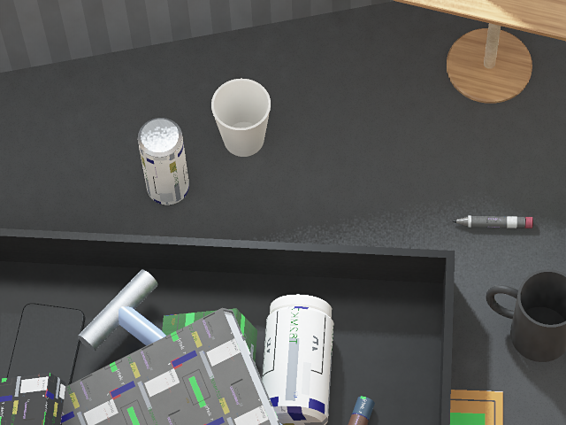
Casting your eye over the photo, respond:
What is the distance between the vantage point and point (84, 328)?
2280 mm

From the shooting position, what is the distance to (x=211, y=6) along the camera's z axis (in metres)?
2.471

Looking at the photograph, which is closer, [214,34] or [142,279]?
[142,279]

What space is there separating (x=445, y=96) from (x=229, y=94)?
281 millimetres

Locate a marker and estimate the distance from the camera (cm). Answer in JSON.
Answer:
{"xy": [496, 221], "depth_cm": 238.4}

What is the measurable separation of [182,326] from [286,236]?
20.5 centimetres

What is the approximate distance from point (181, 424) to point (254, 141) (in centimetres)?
41.2

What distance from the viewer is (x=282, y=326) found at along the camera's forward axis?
7.406ft

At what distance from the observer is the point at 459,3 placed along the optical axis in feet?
7.435

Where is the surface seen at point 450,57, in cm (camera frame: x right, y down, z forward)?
(21.4, -19.8, 249.6)

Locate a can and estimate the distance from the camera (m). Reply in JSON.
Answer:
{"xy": [164, 160], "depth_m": 2.311}

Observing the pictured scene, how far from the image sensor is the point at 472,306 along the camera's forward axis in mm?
2349

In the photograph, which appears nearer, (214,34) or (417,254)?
(417,254)

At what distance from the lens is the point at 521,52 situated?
2497 millimetres

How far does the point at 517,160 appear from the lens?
2436mm

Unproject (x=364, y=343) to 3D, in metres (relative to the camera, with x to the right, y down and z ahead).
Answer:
(0.097, 0.155, 2.326)

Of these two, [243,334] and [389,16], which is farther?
[389,16]

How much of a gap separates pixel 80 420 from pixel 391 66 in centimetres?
63.2

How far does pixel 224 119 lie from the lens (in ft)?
7.994
